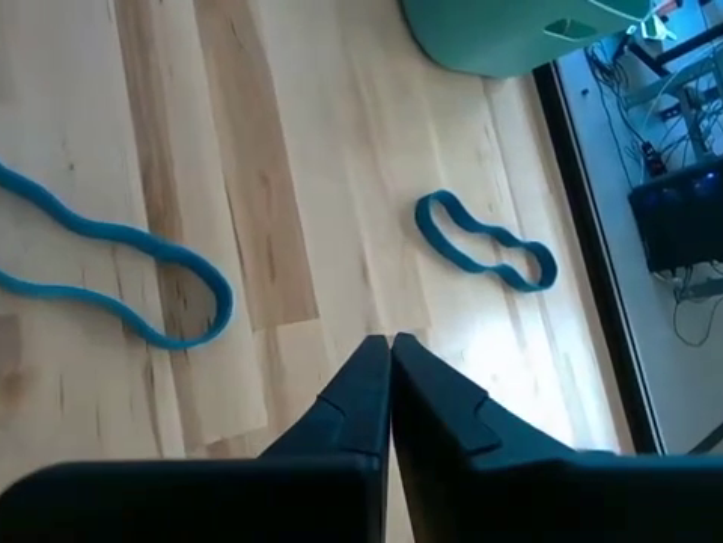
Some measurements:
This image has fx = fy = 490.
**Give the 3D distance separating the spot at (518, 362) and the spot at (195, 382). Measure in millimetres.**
I'd say 257 mm.

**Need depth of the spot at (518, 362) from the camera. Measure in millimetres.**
That's 387 mm.

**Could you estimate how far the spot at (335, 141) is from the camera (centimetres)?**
It's 32.0 cm away.

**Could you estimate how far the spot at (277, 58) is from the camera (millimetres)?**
Close to 306 mm.

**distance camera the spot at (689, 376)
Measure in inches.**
The camera is 106.0 in from the spot at (689, 376).

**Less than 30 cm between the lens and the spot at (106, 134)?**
Yep

